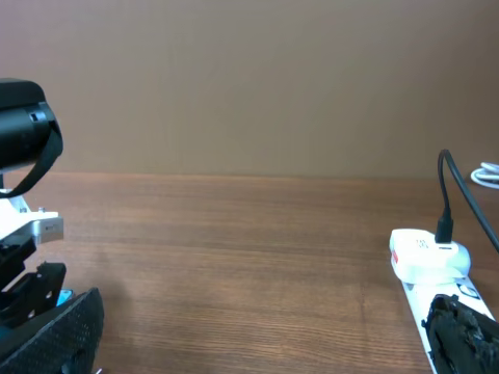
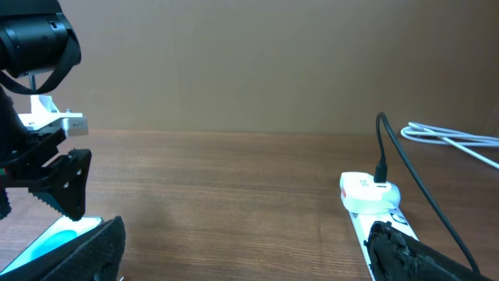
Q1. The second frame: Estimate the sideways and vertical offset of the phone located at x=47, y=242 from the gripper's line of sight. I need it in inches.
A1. left: 10.1, then down: 7.1

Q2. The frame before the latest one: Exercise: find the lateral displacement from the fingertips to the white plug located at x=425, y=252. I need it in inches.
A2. right: 6.2

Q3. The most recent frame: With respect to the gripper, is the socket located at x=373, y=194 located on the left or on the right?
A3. right

